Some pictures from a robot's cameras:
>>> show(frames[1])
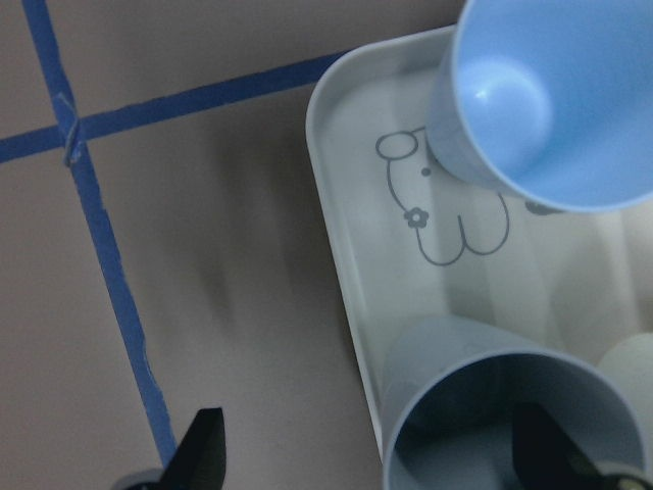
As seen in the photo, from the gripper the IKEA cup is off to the right.
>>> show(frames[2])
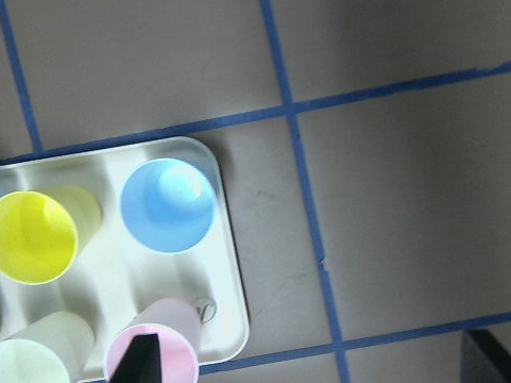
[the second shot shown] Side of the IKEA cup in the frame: left.
